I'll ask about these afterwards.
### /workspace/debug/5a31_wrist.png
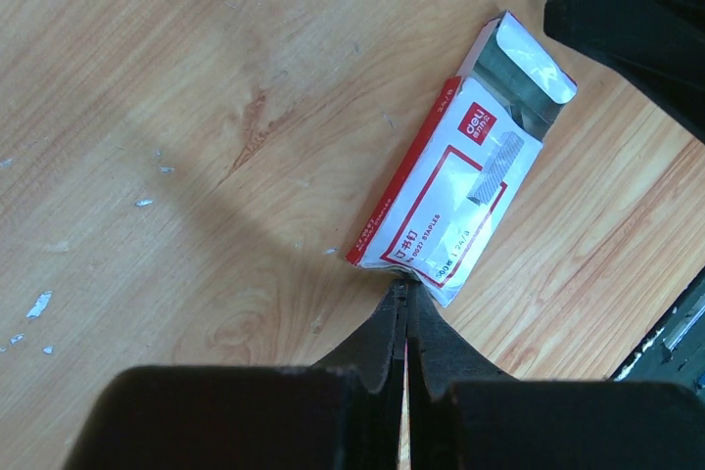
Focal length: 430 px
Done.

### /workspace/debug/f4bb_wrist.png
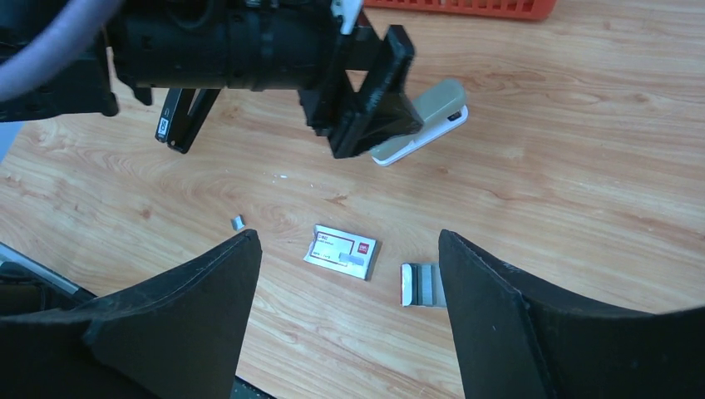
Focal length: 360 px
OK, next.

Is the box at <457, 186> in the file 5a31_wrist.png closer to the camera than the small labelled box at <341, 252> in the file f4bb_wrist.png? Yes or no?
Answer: yes
